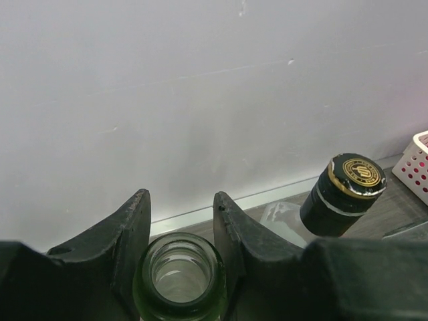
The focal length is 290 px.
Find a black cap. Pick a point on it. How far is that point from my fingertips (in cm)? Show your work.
Where the fingertips would meet: pixel (180, 197), depth ~ 14.9 cm
Black cap: pixel (346, 194), depth ~ 14.4 cm
Forward = object depth - fingertip depth = 14.4 - 14.9 = -0.5 cm
Right of the fingertips ~ 8.3 cm
Down from the fingertips ~ -0.2 cm
Straight-line distance = sqrt(forward**2 + right**2 + down**2) = sqrt((-0.5)**2 + 8.3**2 + (-0.2)**2) = 8.3 cm
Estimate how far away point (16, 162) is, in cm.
27.9
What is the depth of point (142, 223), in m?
0.121
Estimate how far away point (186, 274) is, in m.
0.096
